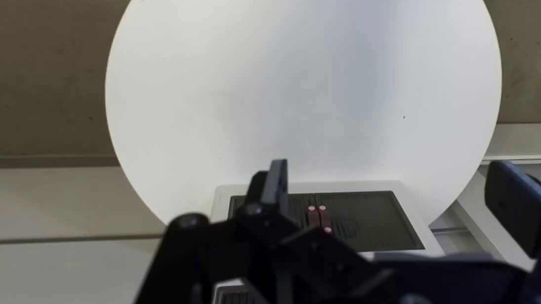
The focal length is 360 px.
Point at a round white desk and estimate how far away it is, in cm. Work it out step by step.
Pixel: (307, 68)
Edge pixels: (106, 68), (498, 109)
Size in the image = sqrt((498 - 106)^2 + (109 - 68)^2) = 394 px
Actual size ≈ 91.1 cm
Distance from the camera = focal length * actual size / size in the image = 360 * 91.1 / 394 = 83.2 cm
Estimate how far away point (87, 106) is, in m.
1.513
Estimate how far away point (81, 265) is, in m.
1.002
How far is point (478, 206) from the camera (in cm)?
116.7
